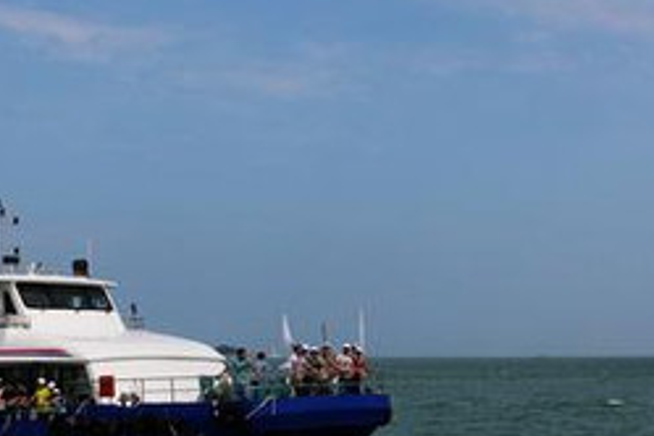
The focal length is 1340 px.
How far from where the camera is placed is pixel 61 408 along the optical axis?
27359mm

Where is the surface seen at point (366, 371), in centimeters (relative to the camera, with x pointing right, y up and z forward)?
(74, -288, 2504)

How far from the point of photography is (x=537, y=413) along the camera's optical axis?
2691 inches

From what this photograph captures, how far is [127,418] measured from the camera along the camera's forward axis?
2558cm

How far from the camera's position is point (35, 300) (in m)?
30.2

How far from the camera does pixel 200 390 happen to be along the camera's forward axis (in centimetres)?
2555

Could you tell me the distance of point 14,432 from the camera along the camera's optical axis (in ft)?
92.1

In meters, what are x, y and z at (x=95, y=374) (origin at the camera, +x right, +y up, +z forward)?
(-4.78, -3.24, 27.78)

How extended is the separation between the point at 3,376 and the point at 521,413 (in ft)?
140

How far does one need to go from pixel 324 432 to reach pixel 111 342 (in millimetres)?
6543

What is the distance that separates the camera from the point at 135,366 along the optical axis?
28.0 m

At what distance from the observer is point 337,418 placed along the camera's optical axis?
23946 millimetres

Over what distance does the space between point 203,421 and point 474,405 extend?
179 ft

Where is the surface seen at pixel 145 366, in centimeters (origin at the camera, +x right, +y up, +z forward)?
(-380, -312, 2813)

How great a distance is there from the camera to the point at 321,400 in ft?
78.8
